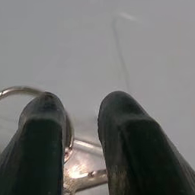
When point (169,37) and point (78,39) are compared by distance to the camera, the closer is point (78,39).
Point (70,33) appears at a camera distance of 17.3 cm.
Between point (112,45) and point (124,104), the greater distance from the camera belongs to point (112,45).
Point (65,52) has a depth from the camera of 16.3 cm.
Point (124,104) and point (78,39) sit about 9.1 cm from each other.
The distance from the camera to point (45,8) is 17.5 cm.
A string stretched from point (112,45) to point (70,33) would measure 2.8 cm.
